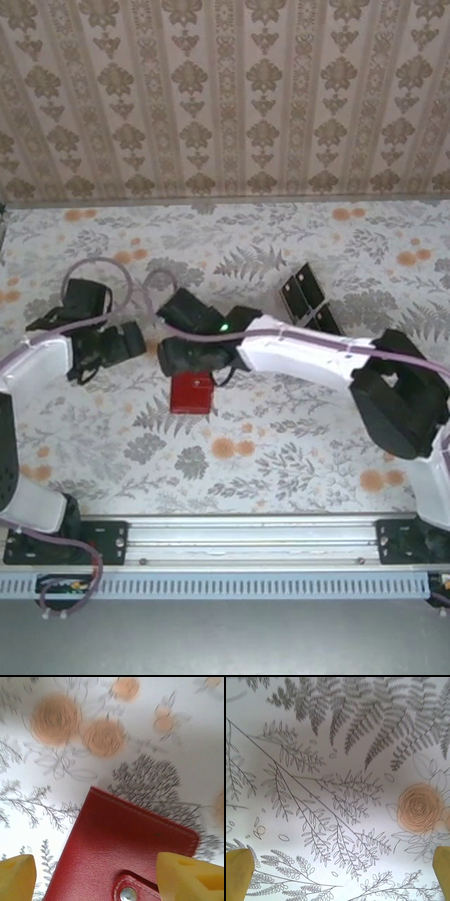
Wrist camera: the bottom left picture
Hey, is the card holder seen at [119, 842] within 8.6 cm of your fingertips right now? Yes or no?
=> Yes
